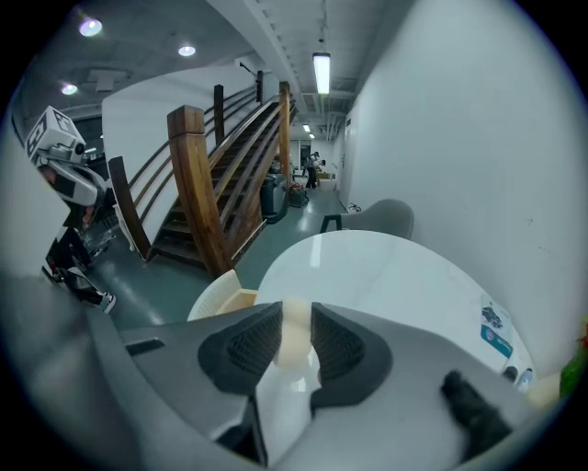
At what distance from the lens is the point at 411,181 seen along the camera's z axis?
0.65 meters

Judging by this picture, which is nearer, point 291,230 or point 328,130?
point 291,230

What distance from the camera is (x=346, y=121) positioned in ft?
8.25

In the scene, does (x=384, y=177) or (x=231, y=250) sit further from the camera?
(x=231, y=250)

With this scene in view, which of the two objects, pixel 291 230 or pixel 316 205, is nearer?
pixel 291 230

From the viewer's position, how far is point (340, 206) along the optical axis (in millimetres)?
3070

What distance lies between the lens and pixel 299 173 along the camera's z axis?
4.11 m

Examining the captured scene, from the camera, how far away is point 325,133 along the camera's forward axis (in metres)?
3.58

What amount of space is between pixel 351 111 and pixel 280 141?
1.64m

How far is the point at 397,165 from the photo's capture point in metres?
0.80

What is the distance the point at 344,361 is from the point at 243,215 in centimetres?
155.1

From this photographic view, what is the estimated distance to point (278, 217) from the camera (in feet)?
7.32

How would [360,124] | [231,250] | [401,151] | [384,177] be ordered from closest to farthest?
[401,151]
[384,177]
[231,250]
[360,124]

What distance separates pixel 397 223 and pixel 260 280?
45.64 inches

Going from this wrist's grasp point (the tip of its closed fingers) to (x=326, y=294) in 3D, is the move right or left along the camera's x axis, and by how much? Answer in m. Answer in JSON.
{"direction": "right", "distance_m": 0.058}

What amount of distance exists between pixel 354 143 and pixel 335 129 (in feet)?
6.73

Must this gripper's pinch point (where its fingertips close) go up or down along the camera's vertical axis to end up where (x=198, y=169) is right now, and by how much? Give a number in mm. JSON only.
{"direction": "up", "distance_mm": 408}

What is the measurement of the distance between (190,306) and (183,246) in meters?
0.78

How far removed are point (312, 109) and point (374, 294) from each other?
14.340ft

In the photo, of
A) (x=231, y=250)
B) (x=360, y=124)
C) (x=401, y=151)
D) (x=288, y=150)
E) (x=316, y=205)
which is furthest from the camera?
(x=316, y=205)

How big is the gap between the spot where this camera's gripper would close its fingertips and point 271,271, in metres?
0.19

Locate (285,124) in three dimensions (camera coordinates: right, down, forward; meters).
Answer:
(-0.241, -1.911, 2.037)

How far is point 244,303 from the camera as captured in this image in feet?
1.35

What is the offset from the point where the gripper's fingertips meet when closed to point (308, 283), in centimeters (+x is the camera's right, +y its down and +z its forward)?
(2.5, 4.4, 15.8)

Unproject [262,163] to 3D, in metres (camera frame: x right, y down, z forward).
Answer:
(-0.499, -0.966, 1.727)

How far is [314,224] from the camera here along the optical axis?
7.412ft

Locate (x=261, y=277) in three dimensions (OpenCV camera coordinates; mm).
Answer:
(-357, 405, 1258)
